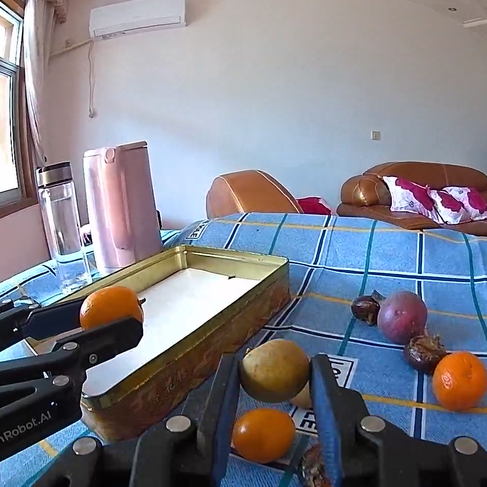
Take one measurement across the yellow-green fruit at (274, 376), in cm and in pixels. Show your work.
Physical span: about 2.4 cm
Edges: (274, 339), (274, 402)
Span in pixels = 402 - 339 = 63 px
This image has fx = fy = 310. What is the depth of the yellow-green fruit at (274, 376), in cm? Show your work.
Distance = focal length * physical span / span in pixels = 310 * 2.4 / 63 = 11.8 cm
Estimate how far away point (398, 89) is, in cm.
252.3
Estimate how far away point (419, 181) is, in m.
2.589
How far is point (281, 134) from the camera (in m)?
2.469
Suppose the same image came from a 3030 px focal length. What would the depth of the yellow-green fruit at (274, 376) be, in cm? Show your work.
Distance = focal length * physical span / span in pixels = 3030 * 2.4 / 63 = 115.4 cm
